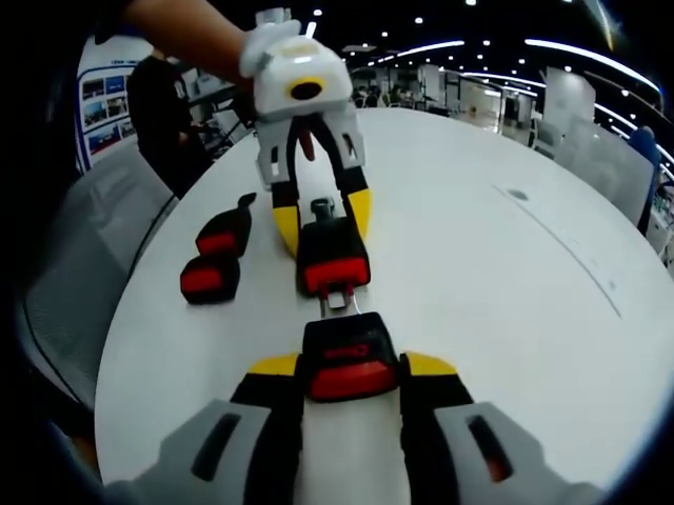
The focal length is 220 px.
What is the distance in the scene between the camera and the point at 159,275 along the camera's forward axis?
7.86 inches

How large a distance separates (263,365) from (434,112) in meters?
5.842

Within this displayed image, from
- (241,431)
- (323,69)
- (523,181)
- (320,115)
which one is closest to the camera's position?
(241,431)

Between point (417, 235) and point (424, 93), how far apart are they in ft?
20.485

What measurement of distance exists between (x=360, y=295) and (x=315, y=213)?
0.118 meters

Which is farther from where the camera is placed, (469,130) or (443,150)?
(469,130)

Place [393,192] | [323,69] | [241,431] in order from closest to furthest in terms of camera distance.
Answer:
[241,431]
[323,69]
[393,192]

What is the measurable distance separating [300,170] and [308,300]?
0.287 m

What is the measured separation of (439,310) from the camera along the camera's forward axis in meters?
0.147

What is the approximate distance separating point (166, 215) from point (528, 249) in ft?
1.892

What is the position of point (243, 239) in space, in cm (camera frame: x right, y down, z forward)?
(-10.2, -1.9, 20.9)

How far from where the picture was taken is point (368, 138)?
0.539 m

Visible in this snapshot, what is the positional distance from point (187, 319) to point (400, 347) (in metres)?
0.174

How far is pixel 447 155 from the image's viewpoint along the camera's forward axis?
41.6cm

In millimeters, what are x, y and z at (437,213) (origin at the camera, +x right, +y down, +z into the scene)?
(109, -53, 241)

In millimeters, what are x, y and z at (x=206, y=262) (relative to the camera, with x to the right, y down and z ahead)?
(-115, 4, 160)

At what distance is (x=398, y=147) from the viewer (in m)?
0.455

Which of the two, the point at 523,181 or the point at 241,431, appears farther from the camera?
the point at 523,181

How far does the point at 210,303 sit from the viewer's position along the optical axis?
0.167 metres

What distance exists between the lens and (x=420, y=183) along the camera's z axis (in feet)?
0.991

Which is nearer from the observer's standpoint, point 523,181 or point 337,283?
point 337,283

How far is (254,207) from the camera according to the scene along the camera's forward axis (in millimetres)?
286

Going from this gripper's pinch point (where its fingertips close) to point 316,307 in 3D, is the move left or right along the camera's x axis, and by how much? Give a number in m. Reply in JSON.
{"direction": "left", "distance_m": 0.025}

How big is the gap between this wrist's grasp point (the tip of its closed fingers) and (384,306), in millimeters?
47

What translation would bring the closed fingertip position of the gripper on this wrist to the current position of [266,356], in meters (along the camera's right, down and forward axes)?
(-0.056, 0.004, 0.006)

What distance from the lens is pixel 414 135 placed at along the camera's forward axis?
566mm

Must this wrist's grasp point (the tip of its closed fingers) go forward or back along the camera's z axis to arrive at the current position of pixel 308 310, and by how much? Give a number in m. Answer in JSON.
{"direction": "forward", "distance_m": 0.033}
